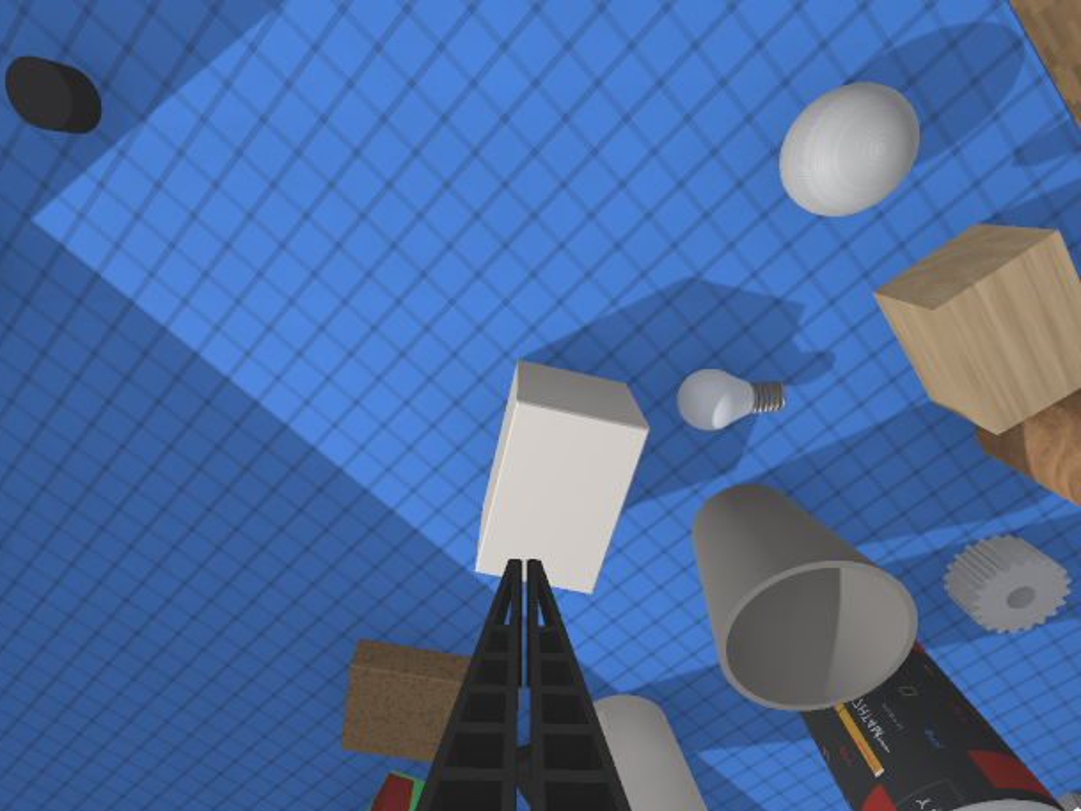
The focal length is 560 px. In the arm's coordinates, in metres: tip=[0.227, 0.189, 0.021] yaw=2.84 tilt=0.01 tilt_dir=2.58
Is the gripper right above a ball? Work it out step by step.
Ball: pixel (849, 149)
Where the gripper would land: (523, 437)
Offset right in the picture ≈ 0.106 m
Offset up in the picture ≈ 0.097 m
Picture right, in the arm's axes = (cos(yaw), sin(yaw)) = (cos(2.84), sin(2.84)) = (-0.955, 0.297)
Picture up, in the arm's axes = (-sin(yaw), cos(yaw)) = (-0.297, -0.955)
Move = offset right × picture right + offset up × picture up = 0.106 × (-0.955, 0.297) + 0.097 × (-0.297, -0.955) = (-0.130, -0.061) m
Goal = tip + move = (0.227, 0.189) + (-0.130, -0.061) = (0.097, 0.128) m
Distance to move = √((-0.130)² + (-0.061)²) = 0.144 m
Lined up (within 0.02 m)? 0.144 ≥ 0.02, so no
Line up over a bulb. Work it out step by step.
Bulb: pixel (726, 398)
Where the gripper would land: (523, 437)
Offset right in the picture ≈ 0.084 m
Offset up in the picture ≈ 0.005 m
Picture right, in the arm's axes = (cos(yaw), sin(yaw)) = (cos(2.84), sin(2.84)) = (-0.955, 0.297)
Picture up, in the arm's axes = (-sin(yaw), cos(yaw)) = (-0.297, -0.955)
Move = offset right × picture right + offset up × picture up = 0.084 × (-0.955, 0.297) + 0.005 × (-0.297, -0.955) = (-0.082, 0.020) m
Goal = tip + move = (0.227, 0.189) + (-0.082, 0.020) = (0.145, 0.209) m
Distance to move = √((-0.082)² + 0.020²) = 0.084 m
Lined up to begin with (within 0.02 m)? 0.084 ≥ 0.02, so no
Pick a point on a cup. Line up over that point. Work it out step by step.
Cup: pixel (799, 616)
Where the gripper would land: (523, 437)
Offset right in the picture ≈ 0.130 m
Offset up in the picture ≈ -0.098 m
Picture right, in the arm's axes = (cos(yaw), sin(yaw)) = (cos(2.84), sin(2.84)) = (-0.955, 0.297)
Picture up, in the arm's axes = (-sin(yaw), cos(yaw)) = (-0.297, -0.955)
Move = offset right × picture right + offset up × picture up = 0.130 × (-0.955, 0.297) + (-0.098) × (-0.297, -0.955) = (-0.095, 0.132) m
Goal = tip + move = (0.227, 0.189) + (-0.095, 0.132) = (0.132, 0.321) m
Distance to move = √((-0.095)² + 0.132²) = 0.163 m
Lined up to begin with (within 0.02 m)? 0.163 ≥ 0.02, so no
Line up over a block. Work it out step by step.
Block: pixel (991, 323)
Where the gripper would land: (523, 437)
Offset right in the picture ≈ 0.172 m
Offset up in the picture ≈ 0.040 m
Picture right, in the arm's axes = (cos(yaw), sin(yaw)) = (cos(2.84), sin(2.84)) = (-0.955, 0.297)
Picture up, in the arm's axes = (-sin(yaw), cos(yaw)) = (-0.297, -0.955)
Move = offset right × picture right + offset up × picture up = 0.172 × (-0.955, 0.297) + 0.040 × (-0.297, -0.955) = (-0.176, 0.013) m
Goal = tip + move = (0.227, 0.189) + (-0.176, 0.013) = (0.051, 0.202) m
Distance to move = √((-0.176)² + 0.013²) = 0.176 m
Lined up to begin with (within 0.02 m)? 0.176 ≥ 0.02, so no
